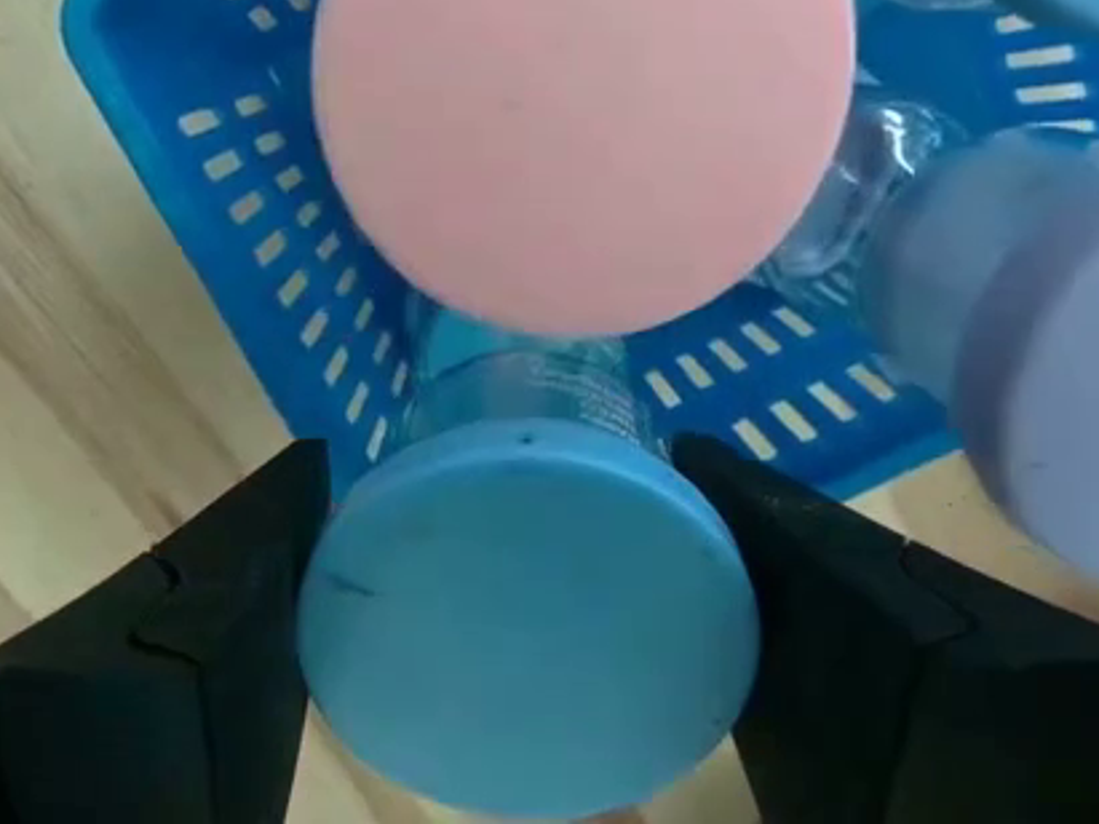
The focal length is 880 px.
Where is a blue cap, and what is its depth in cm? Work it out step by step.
Pixel: (530, 619)
Edge pixels: (300, 618), (755, 618)
Size in the image = 755 - 300 = 455 px
Physical size ≈ 4.1 cm
Depth = focal length · physical size / size in the image = 880 · 4.1 / 455 = 7.9 cm
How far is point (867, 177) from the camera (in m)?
0.109
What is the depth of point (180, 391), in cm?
17.8
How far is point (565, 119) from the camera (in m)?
0.071
